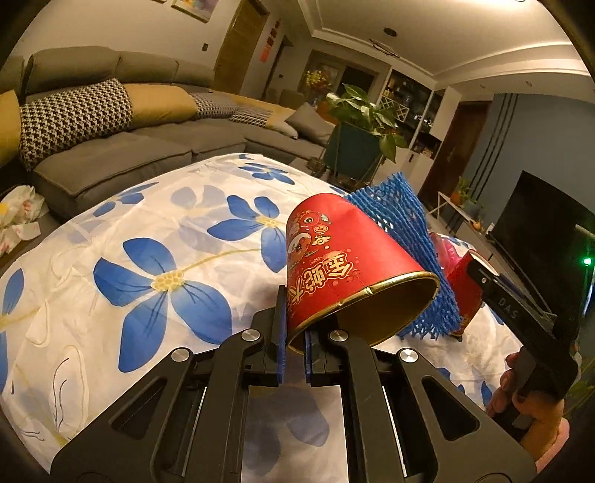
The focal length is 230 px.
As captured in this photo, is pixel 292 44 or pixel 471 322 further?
pixel 292 44

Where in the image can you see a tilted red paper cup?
(346, 267)

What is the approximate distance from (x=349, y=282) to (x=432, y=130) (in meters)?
4.894

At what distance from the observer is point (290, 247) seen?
126mm

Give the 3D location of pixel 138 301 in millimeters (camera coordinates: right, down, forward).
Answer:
(-97, 40, 111)

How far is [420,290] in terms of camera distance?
0.109m

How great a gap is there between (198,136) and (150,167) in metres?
0.555

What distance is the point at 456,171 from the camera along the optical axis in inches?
116.84

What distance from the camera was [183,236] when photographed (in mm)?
170

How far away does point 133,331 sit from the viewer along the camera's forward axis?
9.6 cm

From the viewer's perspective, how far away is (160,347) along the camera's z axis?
98 millimetres

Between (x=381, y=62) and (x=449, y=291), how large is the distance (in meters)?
5.433

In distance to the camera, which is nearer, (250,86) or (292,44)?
(250,86)

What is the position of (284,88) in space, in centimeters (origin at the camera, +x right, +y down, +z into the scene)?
(-25.5, -337.6, 434.7)

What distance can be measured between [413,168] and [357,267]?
4775 millimetres

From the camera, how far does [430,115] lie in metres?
3.683

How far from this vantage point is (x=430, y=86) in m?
3.469
